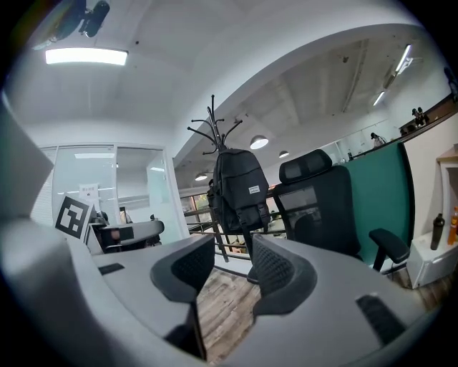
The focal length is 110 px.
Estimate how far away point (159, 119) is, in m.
2.01
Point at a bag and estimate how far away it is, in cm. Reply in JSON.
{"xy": [237, 194], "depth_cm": 49.3}
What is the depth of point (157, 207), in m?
2.10
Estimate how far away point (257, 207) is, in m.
0.50
